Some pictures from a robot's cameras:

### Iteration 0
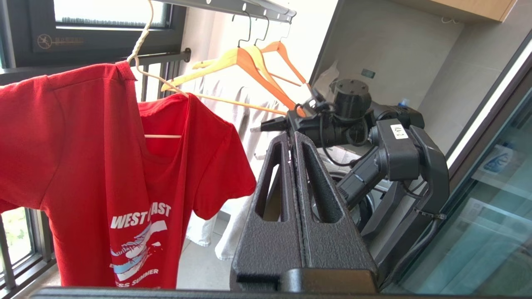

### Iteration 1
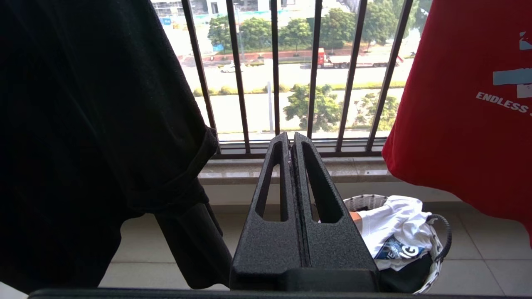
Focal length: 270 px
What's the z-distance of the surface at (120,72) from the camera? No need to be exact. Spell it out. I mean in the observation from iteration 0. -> Thirty-nine centimetres
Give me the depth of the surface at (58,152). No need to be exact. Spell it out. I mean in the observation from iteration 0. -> Thirty-seven centimetres
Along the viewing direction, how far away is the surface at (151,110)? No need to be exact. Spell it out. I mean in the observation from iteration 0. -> Forty-six centimetres
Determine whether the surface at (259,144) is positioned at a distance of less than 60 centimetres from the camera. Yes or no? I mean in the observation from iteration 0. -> No
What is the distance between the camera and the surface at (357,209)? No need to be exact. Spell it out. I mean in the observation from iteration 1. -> Eighty-nine centimetres
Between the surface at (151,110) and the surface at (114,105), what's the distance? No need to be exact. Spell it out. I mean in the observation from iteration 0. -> Seven centimetres
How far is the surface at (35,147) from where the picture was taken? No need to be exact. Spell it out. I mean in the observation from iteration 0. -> Thirty-five centimetres
